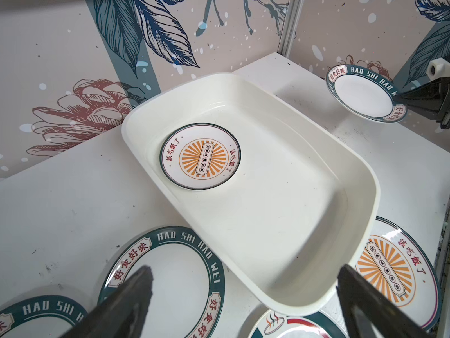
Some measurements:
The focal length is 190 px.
> Which direction must the inner plate near (44,316) be moved, horizontally, to be centred in the photograph?
right
> What's the sideways direction that gets the gripper in line with the half-hidden lettered plate near (278,325)?
right
